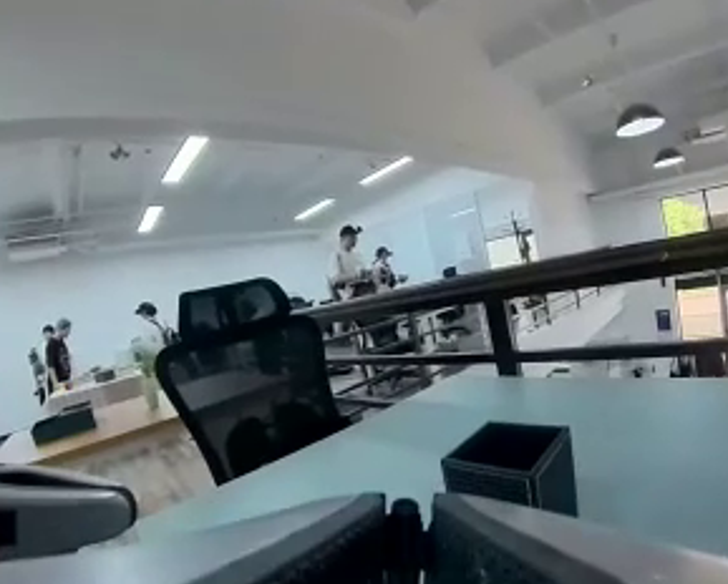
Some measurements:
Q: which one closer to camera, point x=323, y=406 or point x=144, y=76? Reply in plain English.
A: That's point x=323, y=406.
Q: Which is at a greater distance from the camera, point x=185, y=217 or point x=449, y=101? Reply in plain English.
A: That would be point x=185, y=217.
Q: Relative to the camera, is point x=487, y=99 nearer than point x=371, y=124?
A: nope
